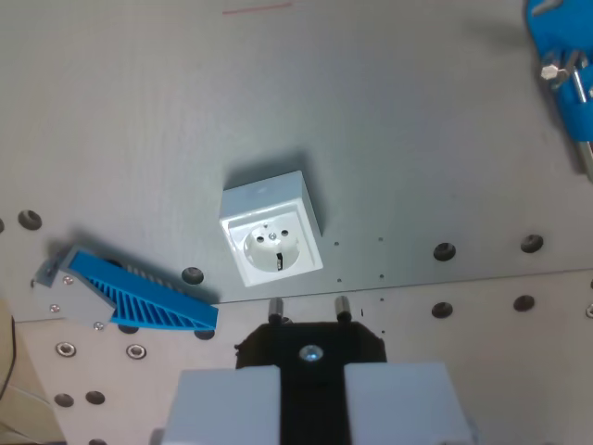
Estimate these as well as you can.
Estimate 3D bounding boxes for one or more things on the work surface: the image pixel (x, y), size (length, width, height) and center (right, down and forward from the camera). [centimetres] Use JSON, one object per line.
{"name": "white power socket", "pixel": [270, 226], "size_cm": [6.4, 6.1, 5.0], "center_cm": [-1.6, 0.2, 41.9]}
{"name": "blue plastic tool", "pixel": [140, 301], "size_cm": [12.0, 3.5, 3.6], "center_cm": [-12.5, 6.1, 46.0]}

